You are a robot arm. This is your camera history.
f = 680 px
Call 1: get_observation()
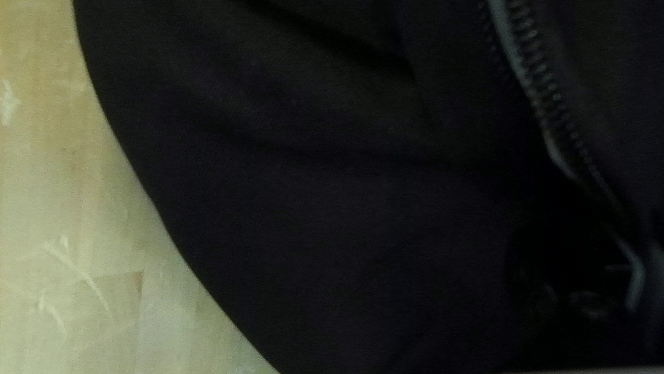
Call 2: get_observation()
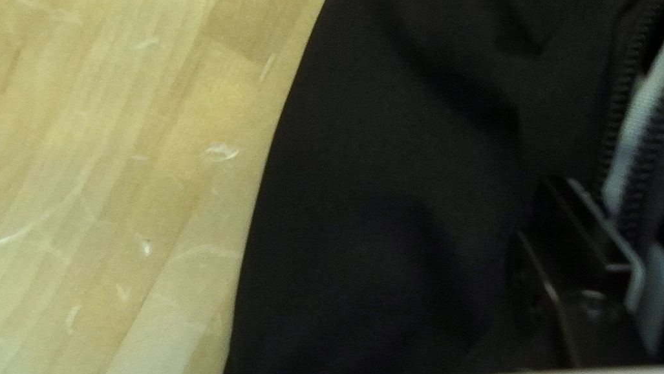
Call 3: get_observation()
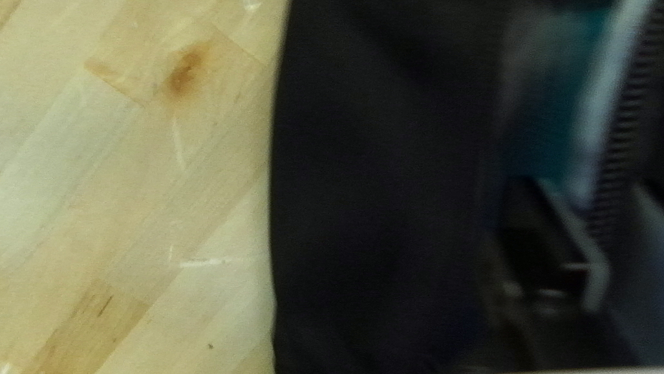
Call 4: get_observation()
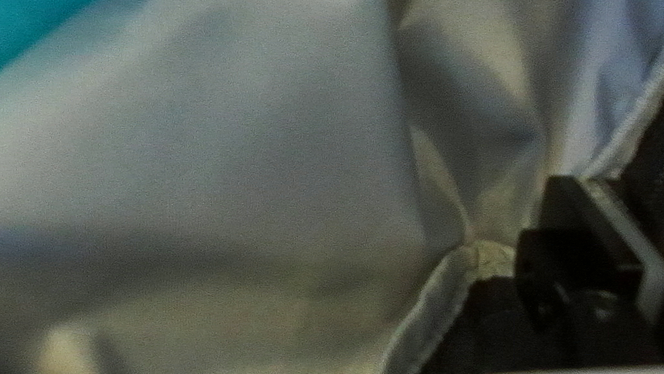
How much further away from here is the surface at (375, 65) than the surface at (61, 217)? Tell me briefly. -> Around 21 millimeters, I think.
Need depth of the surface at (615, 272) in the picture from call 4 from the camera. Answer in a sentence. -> Its depth is about 129 millimeters.
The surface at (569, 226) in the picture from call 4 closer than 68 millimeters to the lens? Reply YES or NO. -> NO
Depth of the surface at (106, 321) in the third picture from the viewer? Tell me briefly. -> Close to 306 millimeters.
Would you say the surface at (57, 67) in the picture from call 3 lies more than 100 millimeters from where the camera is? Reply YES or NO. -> YES
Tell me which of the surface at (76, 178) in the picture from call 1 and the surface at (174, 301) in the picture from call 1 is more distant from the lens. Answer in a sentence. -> The surface at (174, 301) in the picture from call 1 is further.
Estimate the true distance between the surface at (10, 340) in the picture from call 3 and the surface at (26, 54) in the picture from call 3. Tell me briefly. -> Close to 130 millimeters.
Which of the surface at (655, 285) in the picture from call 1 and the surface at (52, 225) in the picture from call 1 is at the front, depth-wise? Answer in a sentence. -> The closer one is the surface at (655, 285) in the picture from call 1.
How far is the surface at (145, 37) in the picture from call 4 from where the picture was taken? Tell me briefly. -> Looks like 145 millimeters.
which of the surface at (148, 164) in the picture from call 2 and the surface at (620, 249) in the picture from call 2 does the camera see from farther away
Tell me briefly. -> Farther: the surface at (148, 164) in the picture from call 2
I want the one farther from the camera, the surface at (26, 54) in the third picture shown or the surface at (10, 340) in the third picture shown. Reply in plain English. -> The surface at (10, 340) in the third picture shown, by depth.
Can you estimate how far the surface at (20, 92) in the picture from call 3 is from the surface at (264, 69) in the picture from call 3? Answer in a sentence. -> It comes to 93 millimeters.
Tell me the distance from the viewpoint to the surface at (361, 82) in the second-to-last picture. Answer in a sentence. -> It's roughly 247 millimeters from the lens.
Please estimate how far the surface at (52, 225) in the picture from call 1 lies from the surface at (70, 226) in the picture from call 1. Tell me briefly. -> Around 7 millimeters.
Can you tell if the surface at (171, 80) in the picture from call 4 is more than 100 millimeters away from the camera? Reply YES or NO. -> YES
